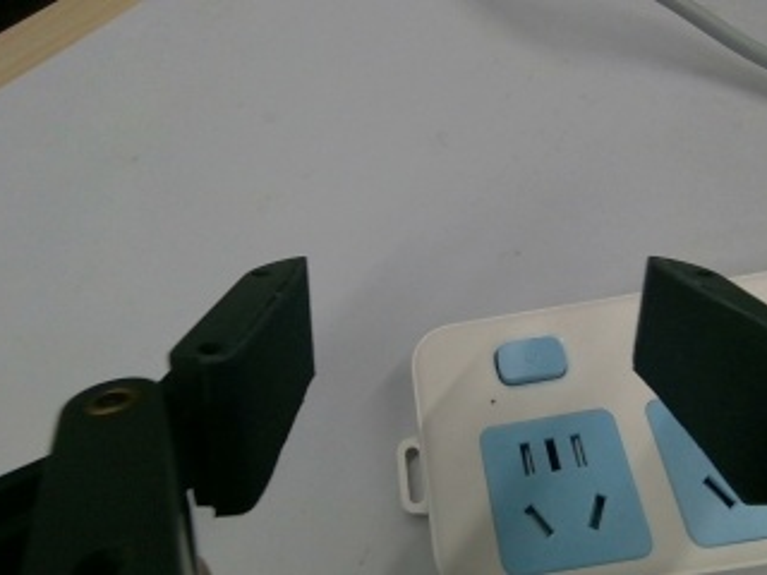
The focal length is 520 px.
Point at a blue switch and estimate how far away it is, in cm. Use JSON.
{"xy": [530, 360], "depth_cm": 14.0}
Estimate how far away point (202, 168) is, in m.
0.228
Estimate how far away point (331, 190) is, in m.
0.215
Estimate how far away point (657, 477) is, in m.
0.123
